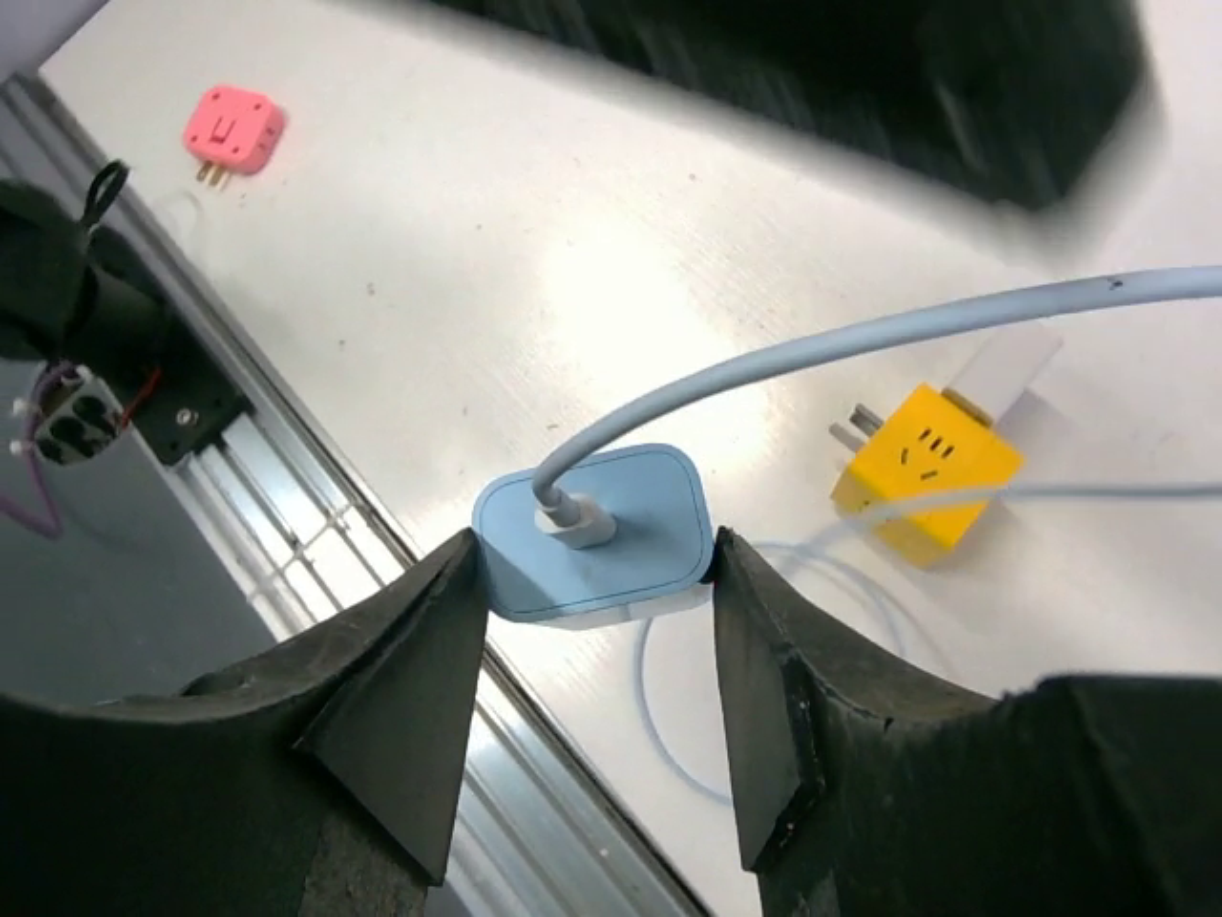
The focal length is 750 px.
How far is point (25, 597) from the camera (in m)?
0.502
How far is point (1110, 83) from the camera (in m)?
0.061
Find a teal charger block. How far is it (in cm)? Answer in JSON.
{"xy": [541, 581], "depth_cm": 13.1}
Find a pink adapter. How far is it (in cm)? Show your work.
Position in the image: (235, 125)
Opposite edges: (212, 173), (252, 92)
Span in pixels = sqrt((252 - 212)^2 + (173 - 92)^2) = 90 px
Actual span ≈ 6.5 cm
Depth = focal length * actual span / span in pixels = 750 * 6.5 / 90 = 54.2 cm
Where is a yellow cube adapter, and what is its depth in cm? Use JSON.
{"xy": [940, 444], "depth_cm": 34.4}
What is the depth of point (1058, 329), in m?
0.403
